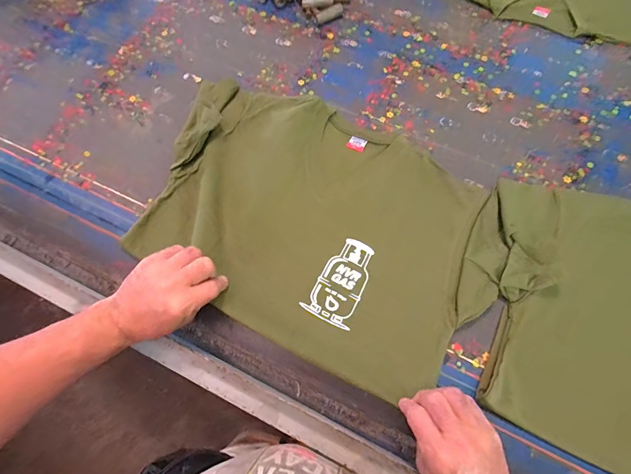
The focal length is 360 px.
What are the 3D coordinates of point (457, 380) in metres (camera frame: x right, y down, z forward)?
(0.209, 0.211, 0.525)

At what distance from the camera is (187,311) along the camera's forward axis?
0.420m

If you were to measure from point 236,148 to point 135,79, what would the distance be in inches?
10.20

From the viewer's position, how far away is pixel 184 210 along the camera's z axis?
0.567 meters

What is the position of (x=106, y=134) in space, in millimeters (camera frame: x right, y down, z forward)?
(-365, -178, 623)

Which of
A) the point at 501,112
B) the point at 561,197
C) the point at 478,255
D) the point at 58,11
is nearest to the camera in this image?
the point at 478,255

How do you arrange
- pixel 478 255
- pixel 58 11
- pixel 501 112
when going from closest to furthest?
pixel 478 255 < pixel 501 112 < pixel 58 11

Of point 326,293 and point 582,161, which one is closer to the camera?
point 326,293

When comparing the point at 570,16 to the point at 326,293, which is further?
the point at 570,16

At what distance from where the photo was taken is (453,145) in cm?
60.3

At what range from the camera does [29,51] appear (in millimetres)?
684

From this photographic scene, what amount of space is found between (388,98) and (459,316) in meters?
0.393

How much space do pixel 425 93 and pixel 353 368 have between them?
1.583 feet

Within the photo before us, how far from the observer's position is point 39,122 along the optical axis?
0.640 meters

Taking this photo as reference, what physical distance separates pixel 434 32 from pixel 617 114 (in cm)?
35.0

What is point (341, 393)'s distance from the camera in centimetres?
49.1

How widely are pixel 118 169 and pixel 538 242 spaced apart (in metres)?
0.669

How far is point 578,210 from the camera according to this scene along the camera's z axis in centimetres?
54.8

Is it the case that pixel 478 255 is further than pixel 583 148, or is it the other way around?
pixel 583 148

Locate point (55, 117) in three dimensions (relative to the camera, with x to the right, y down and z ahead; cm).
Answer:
(-46.8, -21.5, 64.3)

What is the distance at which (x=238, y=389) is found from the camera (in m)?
0.479

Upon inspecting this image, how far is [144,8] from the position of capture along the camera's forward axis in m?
0.727

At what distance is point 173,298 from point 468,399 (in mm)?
352
